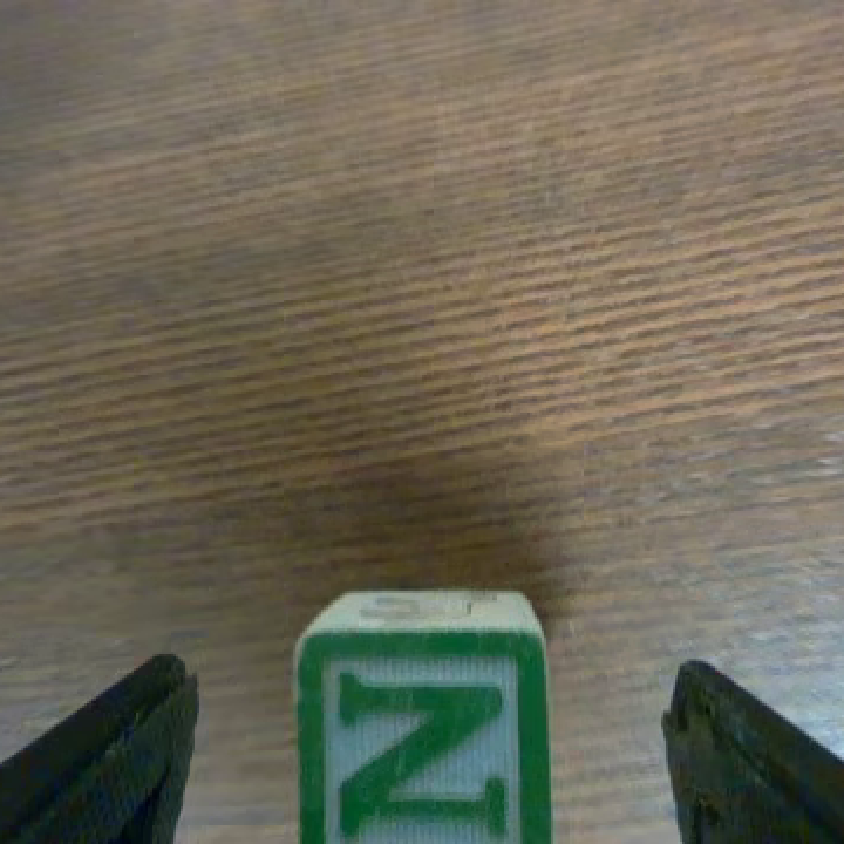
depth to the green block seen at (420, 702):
3in
